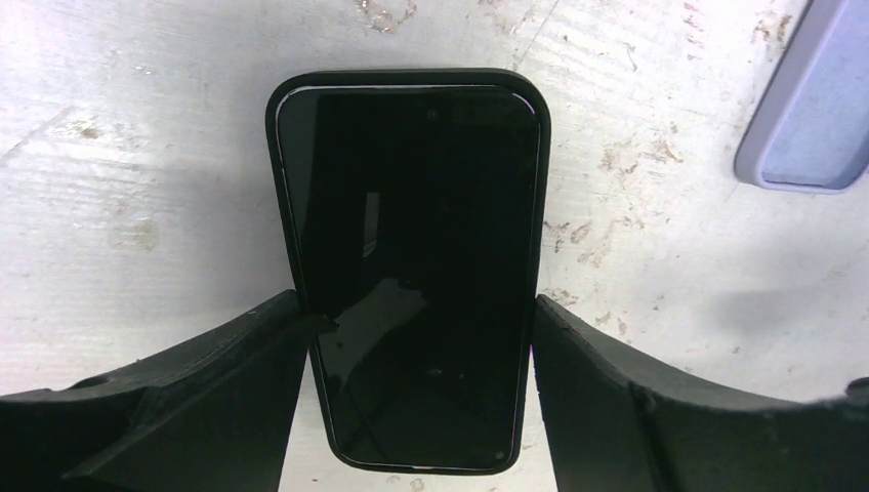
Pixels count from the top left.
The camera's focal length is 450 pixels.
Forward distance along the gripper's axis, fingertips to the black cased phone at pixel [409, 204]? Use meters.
0.012 meters

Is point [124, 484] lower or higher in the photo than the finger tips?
Lower

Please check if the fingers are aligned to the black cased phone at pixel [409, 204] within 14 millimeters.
No

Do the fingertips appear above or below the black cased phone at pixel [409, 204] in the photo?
Below

